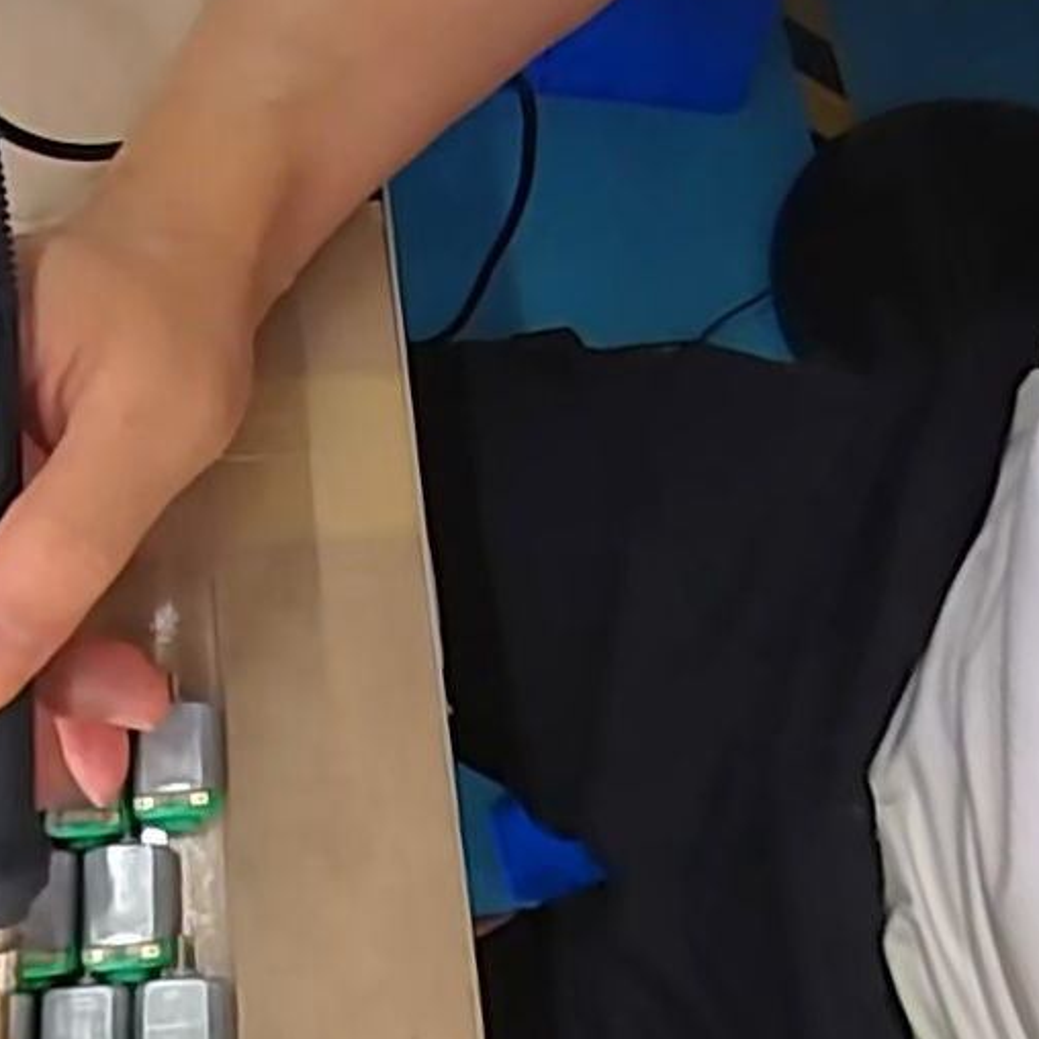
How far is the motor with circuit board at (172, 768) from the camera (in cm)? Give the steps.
Edges: (178, 701), (178, 835)
Actual span ≈ 3.0 cm
Span in pixels = 835 − 701 = 134 px
Focal length ≈ 1300 px
Distance = focal length × actual span ÷ span in pixels = 1300 × 3.0 ÷ 134 = 29.1 cm
